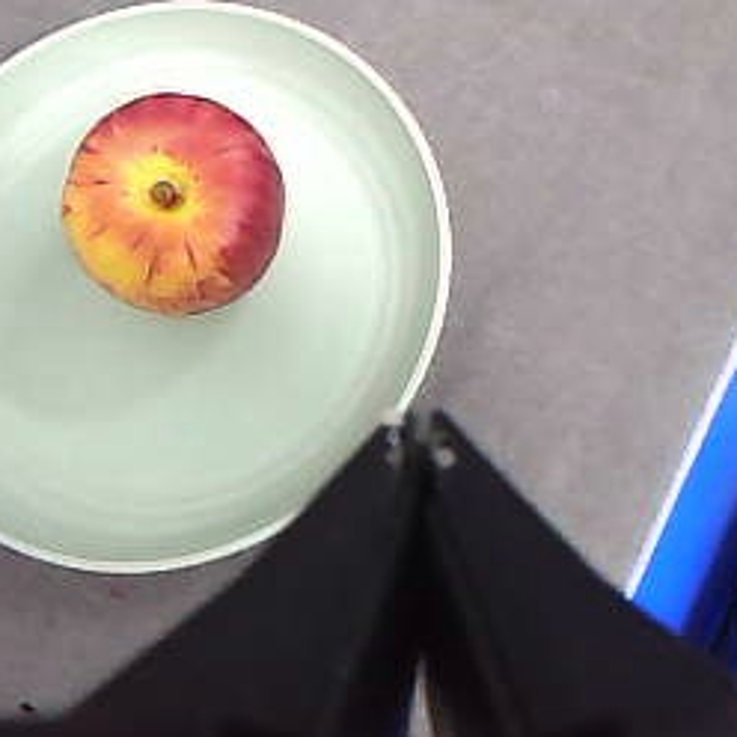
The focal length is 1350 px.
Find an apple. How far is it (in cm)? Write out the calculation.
Location: (173, 182)
Opposite edges: (69, 168), (278, 238)
Size in the image = √((278 − 69)² + (238 − 168)²) = 220 px
Physical size ≈ 7.1 cm
Distance = focal length × physical size ÷ size in the image = 1350 × 7.1 ÷ 220 = 43.6 cm
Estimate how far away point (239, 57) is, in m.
0.49
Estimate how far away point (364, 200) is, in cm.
47.6
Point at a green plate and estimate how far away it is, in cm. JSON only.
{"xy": [102, 435], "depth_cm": 46.0}
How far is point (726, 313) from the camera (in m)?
0.45
